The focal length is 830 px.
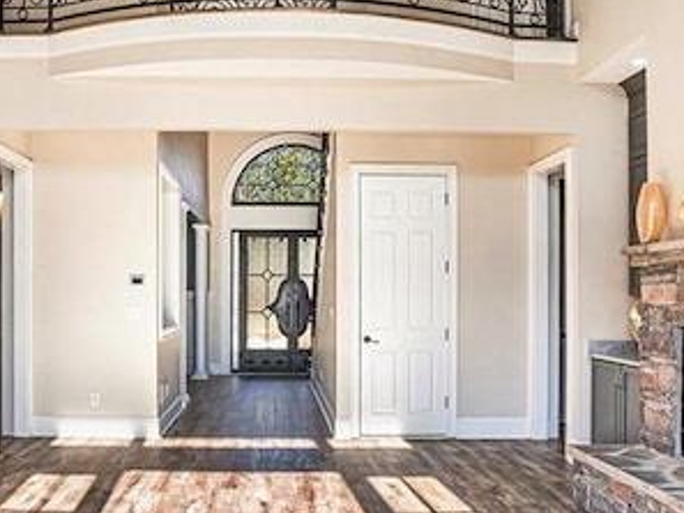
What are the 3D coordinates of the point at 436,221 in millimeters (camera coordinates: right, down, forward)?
(819, -300, 7351)

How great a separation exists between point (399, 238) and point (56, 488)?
355cm

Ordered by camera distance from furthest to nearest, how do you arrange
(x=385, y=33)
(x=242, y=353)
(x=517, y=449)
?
(x=242, y=353) → (x=517, y=449) → (x=385, y=33)

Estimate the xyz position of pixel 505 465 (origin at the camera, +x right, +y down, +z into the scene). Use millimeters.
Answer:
(1208, 1566, 6207)

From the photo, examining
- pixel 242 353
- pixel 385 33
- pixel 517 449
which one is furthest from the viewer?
pixel 242 353

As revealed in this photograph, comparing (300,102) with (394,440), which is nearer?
(300,102)

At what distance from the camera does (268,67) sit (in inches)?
227

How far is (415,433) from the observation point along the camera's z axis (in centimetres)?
728

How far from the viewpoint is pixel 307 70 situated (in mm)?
5763

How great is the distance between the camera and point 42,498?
507 cm

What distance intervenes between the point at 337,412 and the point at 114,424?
1.98m

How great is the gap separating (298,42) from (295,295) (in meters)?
7.69

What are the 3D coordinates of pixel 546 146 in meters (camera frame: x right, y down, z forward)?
(1.67, -0.90, 6.92)

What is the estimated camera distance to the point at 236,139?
13.0m

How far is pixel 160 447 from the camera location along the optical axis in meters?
6.82

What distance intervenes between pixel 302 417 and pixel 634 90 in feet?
14.9

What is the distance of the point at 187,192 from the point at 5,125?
412cm

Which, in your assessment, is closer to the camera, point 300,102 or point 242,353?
point 300,102

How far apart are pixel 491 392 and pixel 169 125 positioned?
3589 mm

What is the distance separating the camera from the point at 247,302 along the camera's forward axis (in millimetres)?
13056

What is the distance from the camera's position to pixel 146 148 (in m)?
7.21

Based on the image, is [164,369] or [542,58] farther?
[164,369]

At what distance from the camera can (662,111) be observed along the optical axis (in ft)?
16.5
